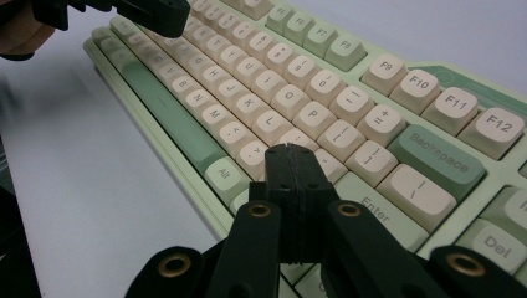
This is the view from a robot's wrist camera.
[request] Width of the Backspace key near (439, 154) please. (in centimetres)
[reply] 1.8 cm
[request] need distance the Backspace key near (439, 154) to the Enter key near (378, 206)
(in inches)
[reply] 1.4 in
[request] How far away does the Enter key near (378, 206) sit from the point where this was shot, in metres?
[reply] 0.114 m
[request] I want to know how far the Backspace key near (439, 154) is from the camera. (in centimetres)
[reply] 11.7 cm
